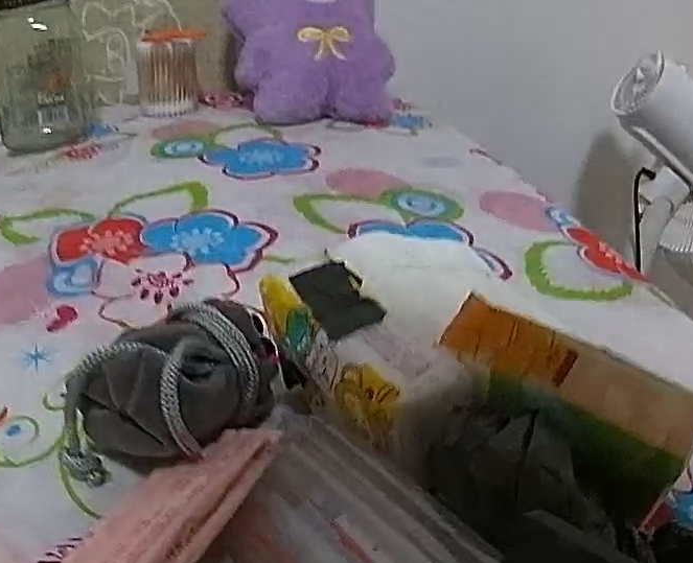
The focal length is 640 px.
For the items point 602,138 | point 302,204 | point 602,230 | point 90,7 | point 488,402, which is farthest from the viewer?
point 602,230

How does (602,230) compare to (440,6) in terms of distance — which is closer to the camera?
(440,6)

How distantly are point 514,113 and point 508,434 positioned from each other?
0.68 metres

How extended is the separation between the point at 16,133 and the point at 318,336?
1.352 feet

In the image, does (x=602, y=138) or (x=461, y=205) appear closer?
(x=461, y=205)

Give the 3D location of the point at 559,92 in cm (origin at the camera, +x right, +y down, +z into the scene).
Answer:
(26.5, -24.8, 75.4)

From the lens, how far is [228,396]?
176mm

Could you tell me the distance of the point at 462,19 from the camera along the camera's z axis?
678 mm

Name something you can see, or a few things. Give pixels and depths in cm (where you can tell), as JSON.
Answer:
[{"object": "swab tub", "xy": [167, 68], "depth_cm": 53.9}, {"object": "purple plush", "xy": [308, 37], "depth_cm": 51.5}, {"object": "glass jar", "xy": [42, 78]}, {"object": "grey drawstring pouch", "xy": [172, 381], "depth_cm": 16.1}]

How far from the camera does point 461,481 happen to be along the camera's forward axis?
130 mm

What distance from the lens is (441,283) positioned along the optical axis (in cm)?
24.0

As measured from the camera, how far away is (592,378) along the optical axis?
0.15m

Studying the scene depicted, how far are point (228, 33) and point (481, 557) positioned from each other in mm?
606

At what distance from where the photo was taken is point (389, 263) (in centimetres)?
24.8

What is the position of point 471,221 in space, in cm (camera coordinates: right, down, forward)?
(7.1, -3.6, 36.4)

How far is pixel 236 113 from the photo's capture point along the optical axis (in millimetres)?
559

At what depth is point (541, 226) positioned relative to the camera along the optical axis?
37.1 centimetres

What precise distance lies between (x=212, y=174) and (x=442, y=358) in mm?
294
